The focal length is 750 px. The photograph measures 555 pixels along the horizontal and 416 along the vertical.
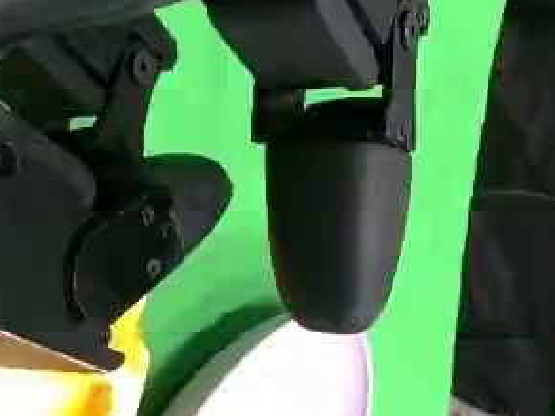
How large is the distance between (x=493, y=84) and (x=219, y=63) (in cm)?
76.8

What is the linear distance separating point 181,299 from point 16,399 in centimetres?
11.2

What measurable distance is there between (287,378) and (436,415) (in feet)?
1.015

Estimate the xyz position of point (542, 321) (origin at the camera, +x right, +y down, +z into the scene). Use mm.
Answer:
(367, 158, 1031)

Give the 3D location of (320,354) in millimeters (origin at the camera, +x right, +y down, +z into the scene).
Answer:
(21, 69, 361)

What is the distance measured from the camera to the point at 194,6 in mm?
242

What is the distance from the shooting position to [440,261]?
20.83 inches

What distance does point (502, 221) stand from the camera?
39.92 inches

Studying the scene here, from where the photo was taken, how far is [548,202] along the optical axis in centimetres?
96.9

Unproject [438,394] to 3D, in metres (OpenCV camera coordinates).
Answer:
(0.130, 0.150, 0.611)

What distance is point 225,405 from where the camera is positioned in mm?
317

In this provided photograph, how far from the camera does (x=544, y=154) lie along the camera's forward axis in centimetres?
94.9

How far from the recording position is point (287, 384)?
1.168 ft

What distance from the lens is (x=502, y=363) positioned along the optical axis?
108.7cm

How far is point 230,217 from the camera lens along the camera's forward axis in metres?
0.293
